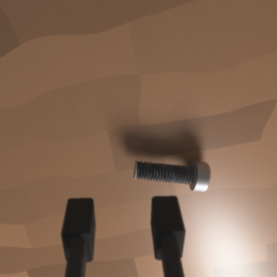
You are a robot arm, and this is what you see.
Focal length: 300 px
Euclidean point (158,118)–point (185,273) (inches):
7.8
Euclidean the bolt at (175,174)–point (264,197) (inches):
3.9
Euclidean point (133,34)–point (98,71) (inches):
1.4
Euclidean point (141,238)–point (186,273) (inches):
3.0
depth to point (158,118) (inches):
9.3
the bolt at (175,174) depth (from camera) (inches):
9.6
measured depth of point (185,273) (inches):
13.2
